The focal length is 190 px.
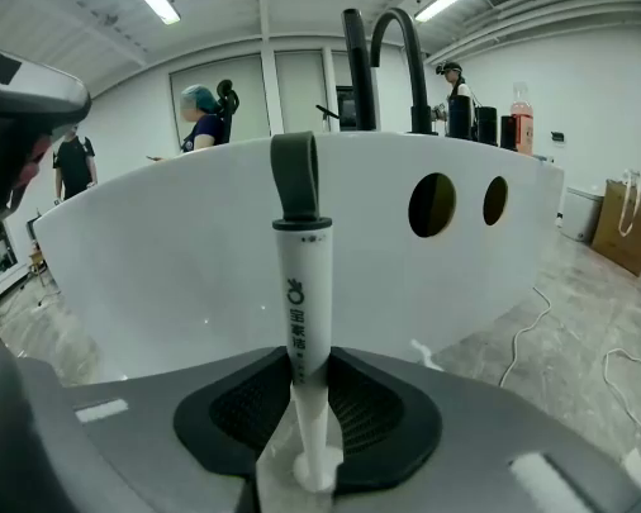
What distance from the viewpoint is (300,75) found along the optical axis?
2.303 meters

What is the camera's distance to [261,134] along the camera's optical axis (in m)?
2.639

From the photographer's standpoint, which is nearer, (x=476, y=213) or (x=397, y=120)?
(x=476, y=213)

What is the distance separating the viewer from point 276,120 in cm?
253.2

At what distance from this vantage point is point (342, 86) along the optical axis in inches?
98.82

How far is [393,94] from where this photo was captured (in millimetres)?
2525

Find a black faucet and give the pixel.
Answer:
(416, 70)

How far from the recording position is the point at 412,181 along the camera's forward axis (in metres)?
0.246

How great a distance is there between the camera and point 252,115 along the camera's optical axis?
2.466 meters

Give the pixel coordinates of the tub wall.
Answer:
(160, 265)

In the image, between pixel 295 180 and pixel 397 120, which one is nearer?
pixel 295 180

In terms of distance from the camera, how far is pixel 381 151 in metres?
0.220

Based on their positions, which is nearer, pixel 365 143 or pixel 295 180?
pixel 295 180

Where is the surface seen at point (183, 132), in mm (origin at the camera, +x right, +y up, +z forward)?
(-2128, 1927, 2237)

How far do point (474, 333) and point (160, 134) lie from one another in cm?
403.6

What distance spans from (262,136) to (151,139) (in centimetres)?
185.2

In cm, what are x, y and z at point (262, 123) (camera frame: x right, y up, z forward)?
(-89.5, 209.7, 256.0)

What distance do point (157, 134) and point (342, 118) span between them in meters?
3.049

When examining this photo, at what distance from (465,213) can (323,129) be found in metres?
3.193
